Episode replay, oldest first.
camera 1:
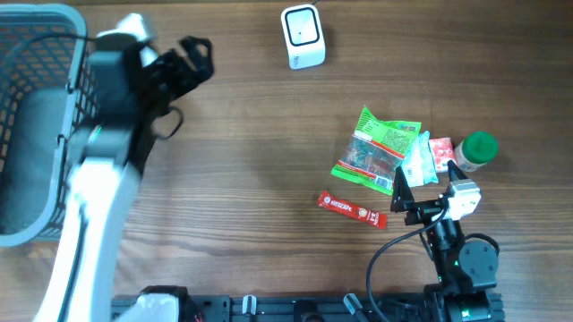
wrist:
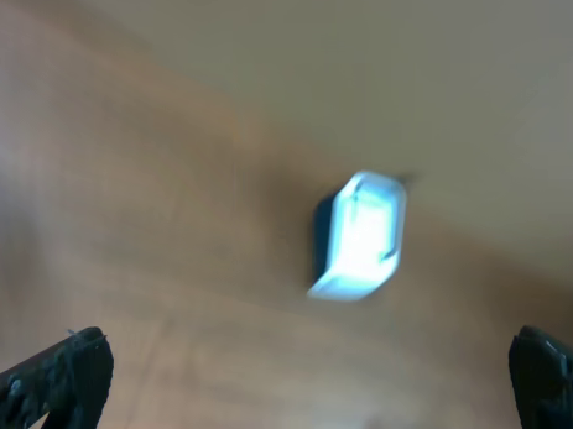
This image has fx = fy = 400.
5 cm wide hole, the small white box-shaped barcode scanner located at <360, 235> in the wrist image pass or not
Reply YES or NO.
NO

